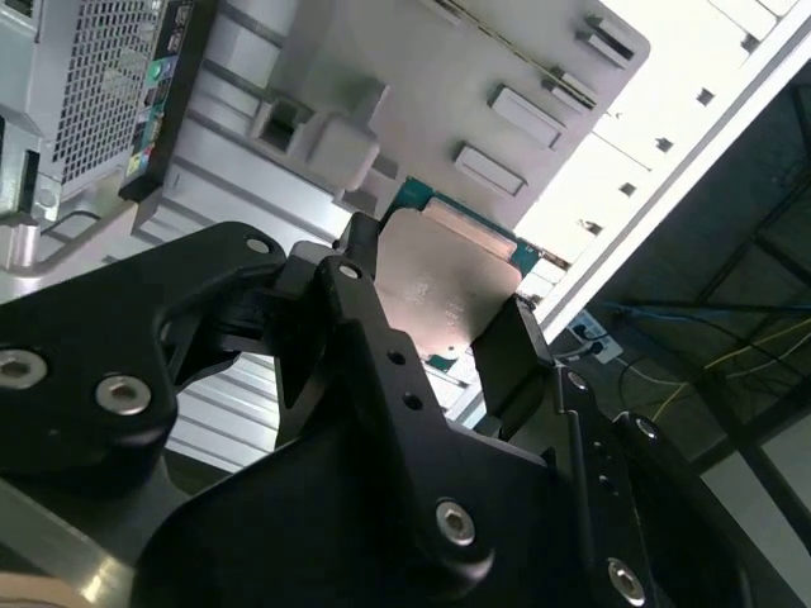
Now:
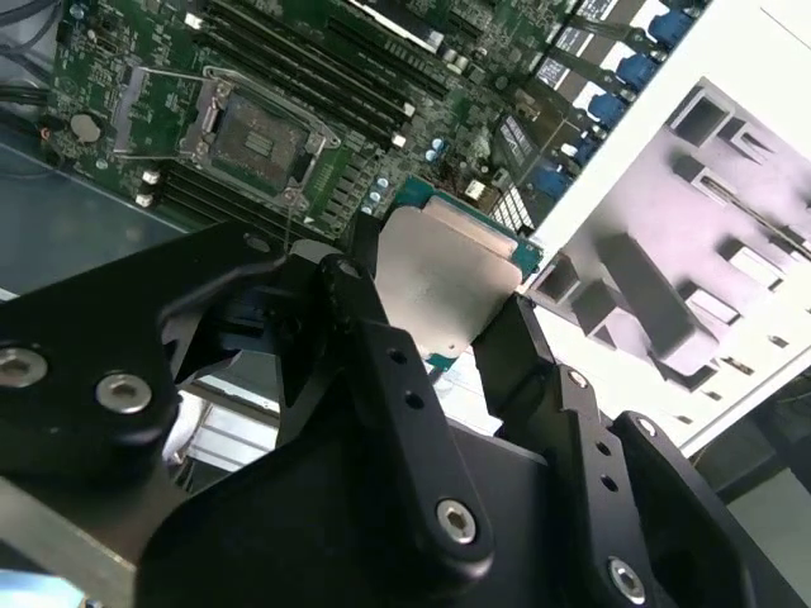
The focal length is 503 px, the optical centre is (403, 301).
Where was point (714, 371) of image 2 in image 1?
hidden
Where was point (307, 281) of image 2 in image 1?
on the gripper
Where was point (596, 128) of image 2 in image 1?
out of view
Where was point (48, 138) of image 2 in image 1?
out of view
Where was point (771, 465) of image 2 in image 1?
[722, 448]
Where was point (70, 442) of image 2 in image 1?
on the gripper
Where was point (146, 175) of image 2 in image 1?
out of view
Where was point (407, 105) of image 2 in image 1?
out of view
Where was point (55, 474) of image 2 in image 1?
on the gripper
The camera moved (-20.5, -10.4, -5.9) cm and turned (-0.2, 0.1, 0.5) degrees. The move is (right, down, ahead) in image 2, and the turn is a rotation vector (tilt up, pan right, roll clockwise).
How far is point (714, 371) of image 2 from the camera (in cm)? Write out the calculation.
In image 1: hidden, so can't triangulate
Depth by eye ≈ 43.7 cm
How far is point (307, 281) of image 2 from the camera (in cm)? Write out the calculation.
In image 1: it moves with the camera, so can't triangulate
Depth by eye ≈ 11.0 cm
